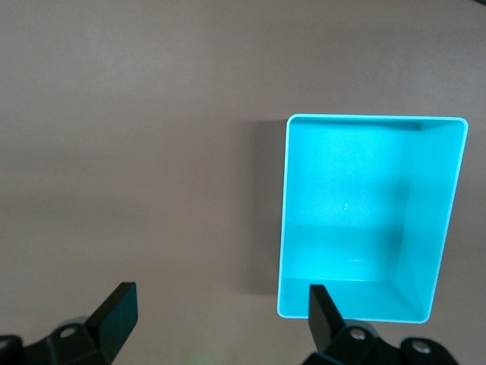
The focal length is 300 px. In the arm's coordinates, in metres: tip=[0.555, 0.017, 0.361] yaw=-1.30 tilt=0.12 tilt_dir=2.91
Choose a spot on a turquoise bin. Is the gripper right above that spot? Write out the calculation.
Turquoise bin: at (370, 180)
Going straight down, the gripper lands at: (248, 171)
Error right in the image ≈ 0.210 m
Error up in the image ≈ -0.016 m
Image right, in the arm's axes = (cos(yaw), sin(yaw)) = (cos(-1.30), sin(-1.30)) = (0.267, -0.964)
Image up, in the arm's axes = (-sin(yaw), cos(yaw)) = (0.964, 0.267)
Move = error right * image right + error up * image up = 0.210 * (0.267, -0.964) + (-0.016) * (0.964, 0.267) = (0.041, -0.207) m
Goal = tip + move = (0.555, 0.017) + (0.041, -0.207) = (0.596, -0.190) m
Length of the move = sqrt(0.041^2 + (-0.207)^2) = 0.211 m
Lined up (within 0.02 m)? 0.211 >= 0.02, so no
